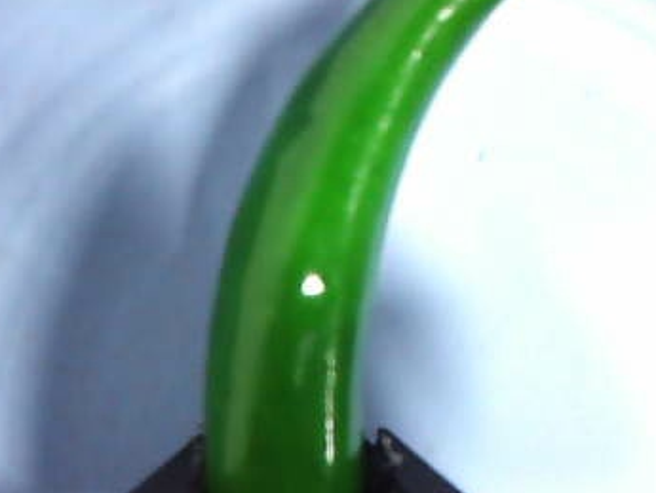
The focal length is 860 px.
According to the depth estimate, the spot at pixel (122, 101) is 6.1 inches from the camera.
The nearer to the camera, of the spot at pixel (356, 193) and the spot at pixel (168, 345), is the spot at pixel (356, 193).
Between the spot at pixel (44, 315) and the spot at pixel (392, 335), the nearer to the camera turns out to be the spot at pixel (44, 315).
